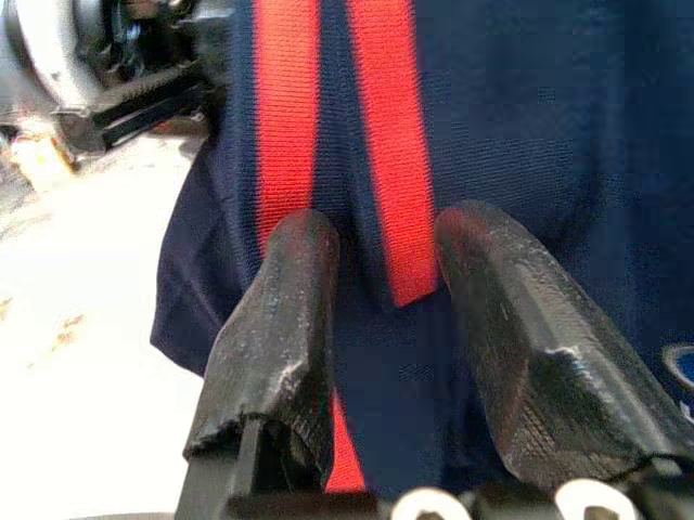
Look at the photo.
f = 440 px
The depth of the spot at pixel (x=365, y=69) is 3.8in.
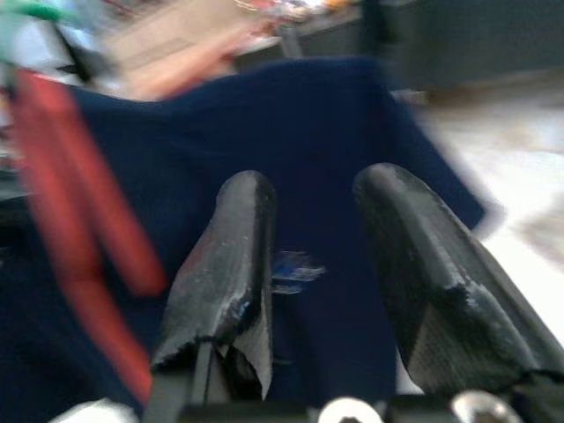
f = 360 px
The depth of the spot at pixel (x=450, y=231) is 2.5in.
